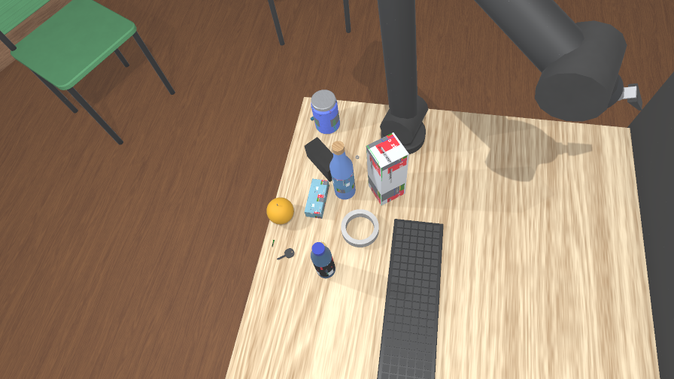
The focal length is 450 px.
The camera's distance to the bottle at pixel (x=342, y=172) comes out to 1.13 m.
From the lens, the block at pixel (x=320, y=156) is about 1.26 m away.
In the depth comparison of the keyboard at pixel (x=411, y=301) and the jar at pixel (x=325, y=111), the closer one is the keyboard.
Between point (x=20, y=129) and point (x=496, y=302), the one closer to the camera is point (x=496, y=302).
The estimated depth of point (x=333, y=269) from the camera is 1.14 m.
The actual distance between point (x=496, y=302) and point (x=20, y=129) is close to 2.54 m.
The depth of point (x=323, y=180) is 1.25 m.
